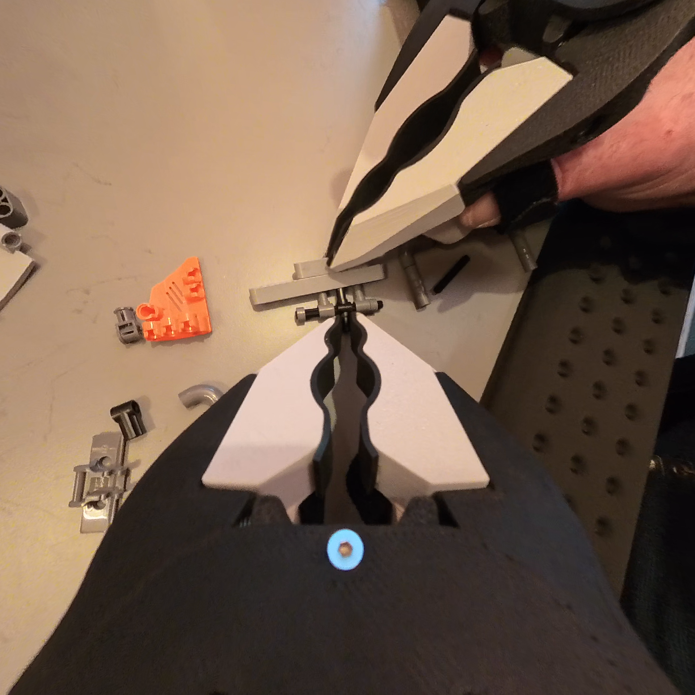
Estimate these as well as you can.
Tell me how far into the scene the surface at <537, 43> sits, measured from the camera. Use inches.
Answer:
The range from the camera to the surface at <537, 43> is 4.0 in.
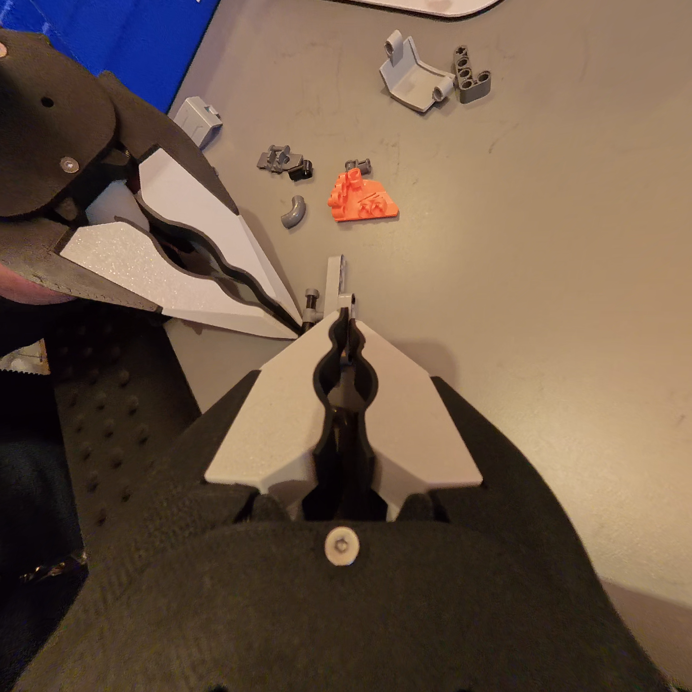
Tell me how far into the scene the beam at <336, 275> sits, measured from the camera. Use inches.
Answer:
The range from the camera to the beam at <336, 275> is 6.4 in.
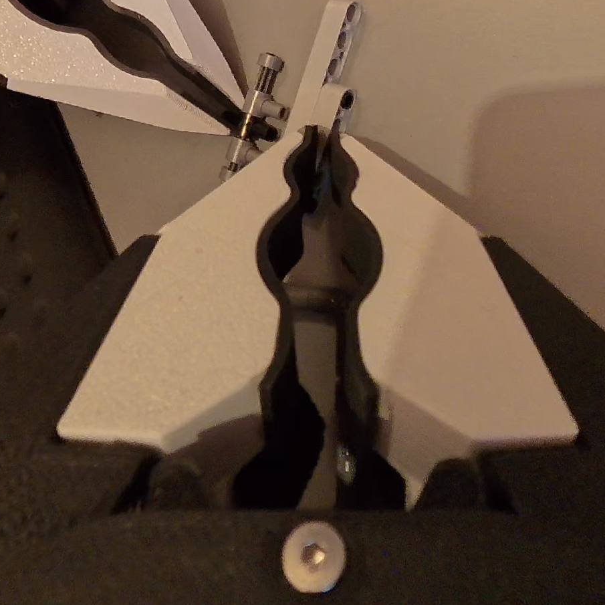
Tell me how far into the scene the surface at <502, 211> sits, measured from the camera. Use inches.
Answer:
The range from the camera to the surface at <502, 211> is 5.0 in.
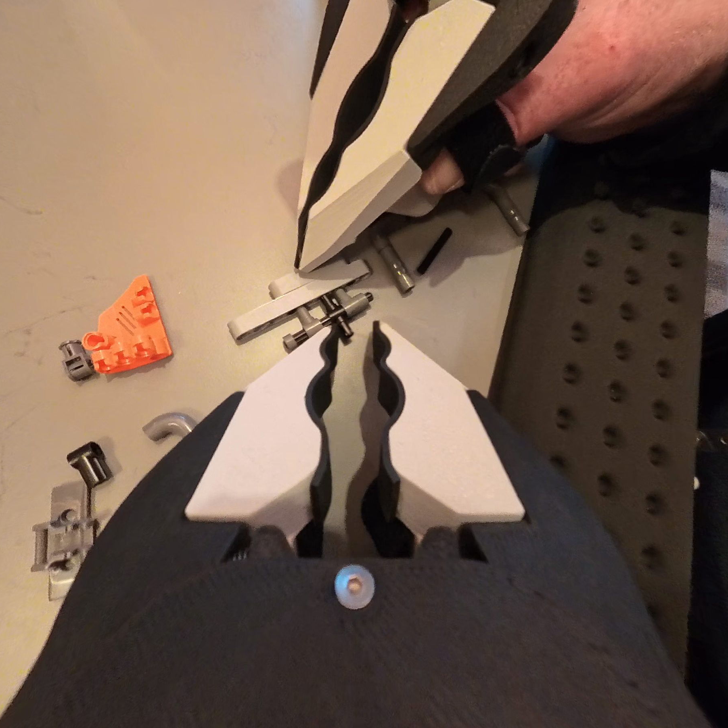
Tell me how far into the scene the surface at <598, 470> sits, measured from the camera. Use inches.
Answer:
The range from the camera to the surface at <598, 470> is 5.6 in.
